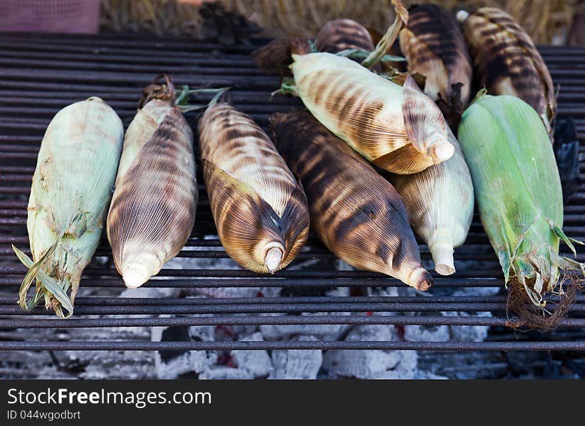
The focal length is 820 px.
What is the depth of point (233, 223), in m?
0.713
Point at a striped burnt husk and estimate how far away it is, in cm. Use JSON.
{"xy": [349, 200], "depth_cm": 73.1}
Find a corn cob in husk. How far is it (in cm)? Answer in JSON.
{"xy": [68, 201], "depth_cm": 73.5}
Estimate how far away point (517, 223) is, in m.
0.752
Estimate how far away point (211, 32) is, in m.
1.060
